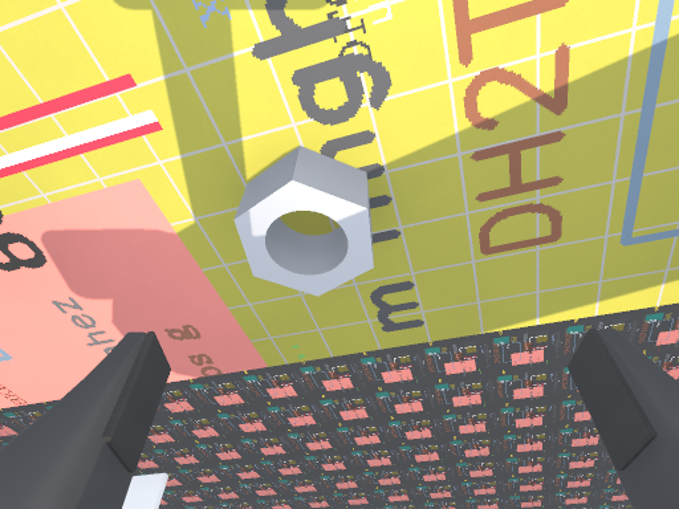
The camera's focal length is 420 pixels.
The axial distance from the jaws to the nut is 3.3 cm.
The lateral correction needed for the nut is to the left.
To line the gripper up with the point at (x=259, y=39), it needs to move 2.4 cm to the left.
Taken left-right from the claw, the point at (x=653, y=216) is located 8.0 cm to the right.
